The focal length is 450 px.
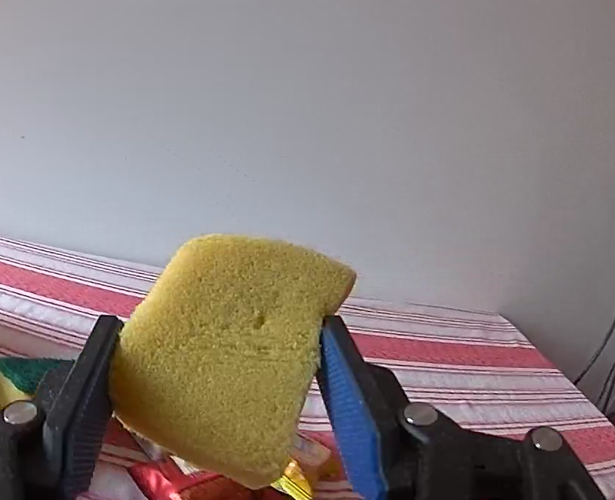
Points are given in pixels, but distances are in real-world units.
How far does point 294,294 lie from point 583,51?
0.648 metres

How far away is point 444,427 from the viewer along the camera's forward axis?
3.03 inches

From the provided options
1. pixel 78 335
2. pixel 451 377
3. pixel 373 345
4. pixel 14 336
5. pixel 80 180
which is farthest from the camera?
pixel 80 180

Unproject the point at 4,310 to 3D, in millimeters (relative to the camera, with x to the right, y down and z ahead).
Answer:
(-268, 61, 334)

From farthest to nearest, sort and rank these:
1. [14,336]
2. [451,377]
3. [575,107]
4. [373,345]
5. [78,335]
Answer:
1. [575,107]
2. [373,345]
3. [451,377]
4. [78,335]
5. [14,336]

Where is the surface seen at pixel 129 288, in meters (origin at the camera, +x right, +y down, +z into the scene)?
(-0.186, 0.043, 0.446)

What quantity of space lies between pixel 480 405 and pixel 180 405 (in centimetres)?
35.3

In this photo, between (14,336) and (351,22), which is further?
(351,22)

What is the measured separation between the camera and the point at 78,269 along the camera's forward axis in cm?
45.7

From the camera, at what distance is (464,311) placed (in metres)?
0.595

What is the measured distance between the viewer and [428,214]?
55.5 centimetres

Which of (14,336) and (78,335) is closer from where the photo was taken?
(14,336)

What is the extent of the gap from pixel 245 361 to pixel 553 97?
608mm

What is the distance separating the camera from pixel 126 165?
49.0cm

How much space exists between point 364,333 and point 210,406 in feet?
1.292

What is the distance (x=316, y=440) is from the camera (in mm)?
293

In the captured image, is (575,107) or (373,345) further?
(575,107)

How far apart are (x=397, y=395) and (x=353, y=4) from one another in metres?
0.492

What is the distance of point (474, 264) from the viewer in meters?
0.586

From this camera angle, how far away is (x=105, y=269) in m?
0.479

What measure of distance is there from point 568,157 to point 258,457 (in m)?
0.637

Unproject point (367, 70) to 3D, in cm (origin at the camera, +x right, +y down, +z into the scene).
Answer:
(7.6, -20.5, 49.3)

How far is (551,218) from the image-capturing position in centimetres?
58.5
